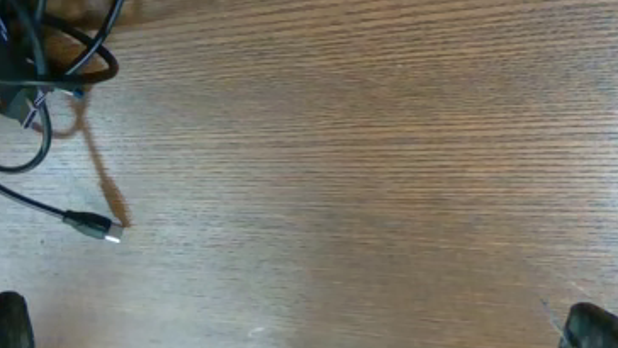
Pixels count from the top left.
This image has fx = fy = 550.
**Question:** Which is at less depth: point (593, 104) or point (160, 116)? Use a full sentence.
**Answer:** In the depth comparison of point (593, 104) and point (160, 116), the closer one is point (593, 104).

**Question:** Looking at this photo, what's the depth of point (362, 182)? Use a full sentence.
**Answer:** Looking through the camera, point (362, 182) is about 217 mm away.

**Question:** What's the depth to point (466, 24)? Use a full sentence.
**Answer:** Point (466, 24) appears at a camera distance of 172 mm.

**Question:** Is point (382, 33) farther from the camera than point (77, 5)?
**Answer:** no

